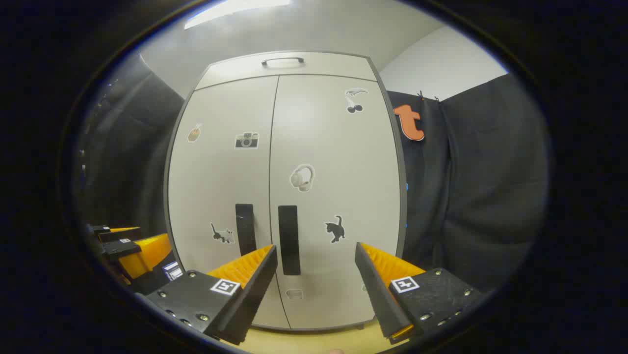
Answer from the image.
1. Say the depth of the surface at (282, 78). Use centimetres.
30.3 cm.
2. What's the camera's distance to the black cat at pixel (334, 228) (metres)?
0.264 m.
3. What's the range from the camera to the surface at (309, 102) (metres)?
0.292 m.
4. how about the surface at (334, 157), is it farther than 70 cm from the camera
No.
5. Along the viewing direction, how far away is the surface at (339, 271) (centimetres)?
25.4 cm.
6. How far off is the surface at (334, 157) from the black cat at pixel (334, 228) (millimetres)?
144 mm.
